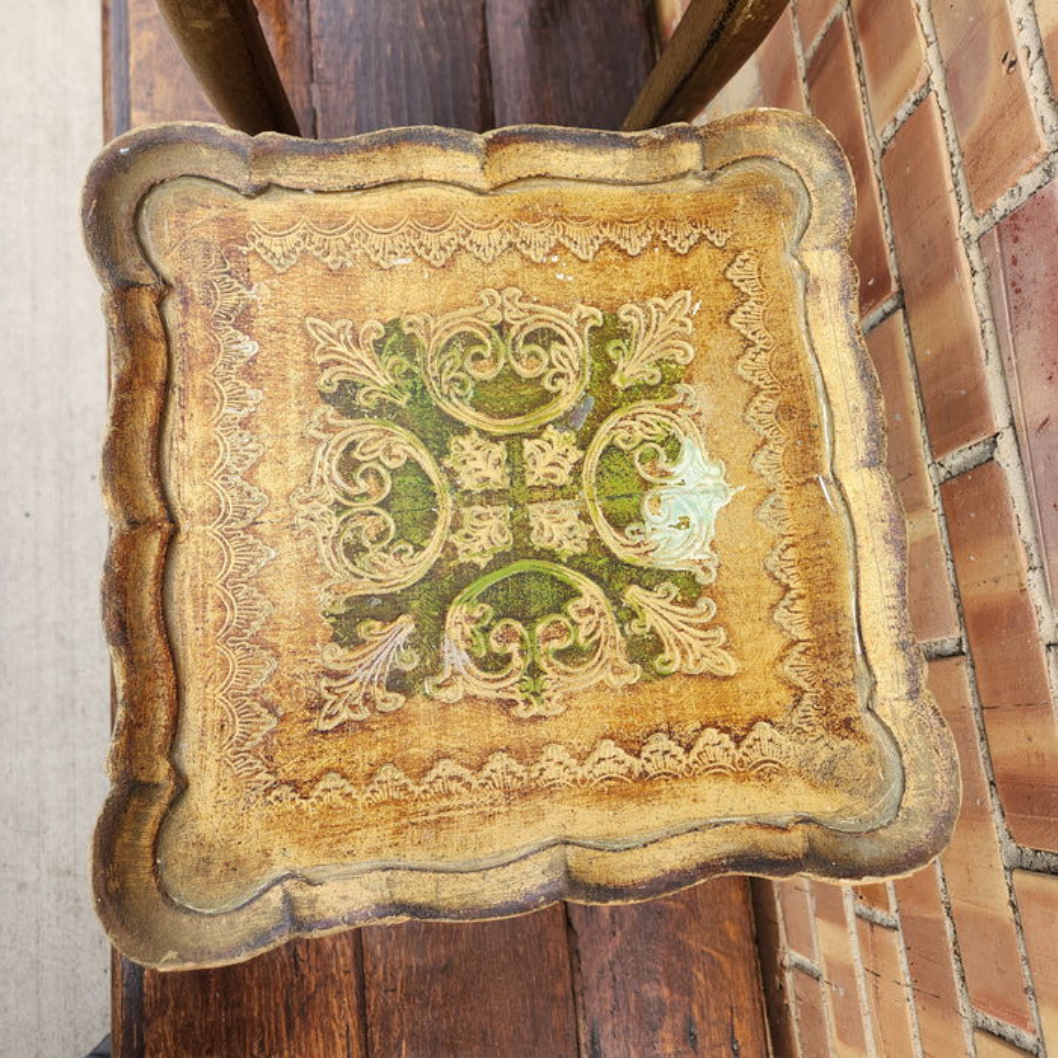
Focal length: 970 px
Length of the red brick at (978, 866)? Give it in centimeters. Maybe 19.0 cm.
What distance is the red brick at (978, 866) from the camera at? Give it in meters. The camera is 0.504 m from the red brick at (978, 866).
